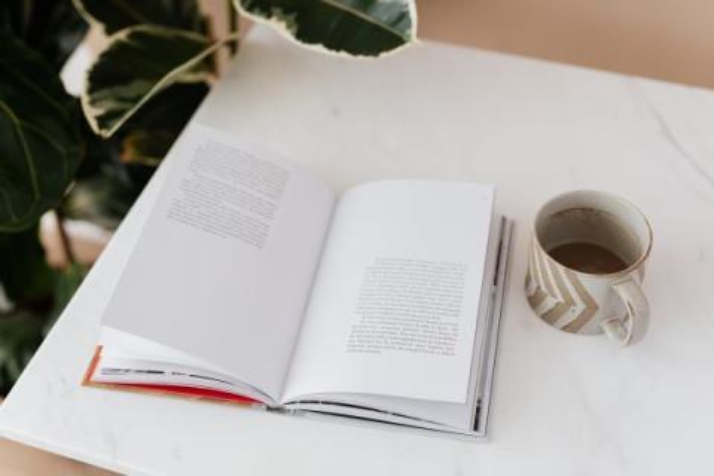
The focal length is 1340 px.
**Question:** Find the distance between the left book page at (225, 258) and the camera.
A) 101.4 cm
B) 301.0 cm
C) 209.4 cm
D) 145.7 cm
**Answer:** A) 101.4 cm

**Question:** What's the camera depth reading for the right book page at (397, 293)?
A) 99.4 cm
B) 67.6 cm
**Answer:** A) 99.4 cm

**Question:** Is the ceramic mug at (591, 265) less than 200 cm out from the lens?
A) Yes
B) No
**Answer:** A) Yes

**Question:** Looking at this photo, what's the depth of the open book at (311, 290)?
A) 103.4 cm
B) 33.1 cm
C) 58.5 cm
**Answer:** A) 103.4 cm

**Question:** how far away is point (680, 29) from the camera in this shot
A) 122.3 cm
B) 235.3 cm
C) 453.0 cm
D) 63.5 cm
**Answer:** A) 122.3 cm

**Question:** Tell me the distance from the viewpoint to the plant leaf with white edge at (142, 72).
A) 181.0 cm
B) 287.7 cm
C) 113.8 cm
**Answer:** C) 113.8 cm

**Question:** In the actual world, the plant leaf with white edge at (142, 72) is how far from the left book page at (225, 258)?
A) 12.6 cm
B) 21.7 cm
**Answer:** B) 21.7 cm

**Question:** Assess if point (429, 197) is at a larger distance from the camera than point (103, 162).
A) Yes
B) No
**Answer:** B) No

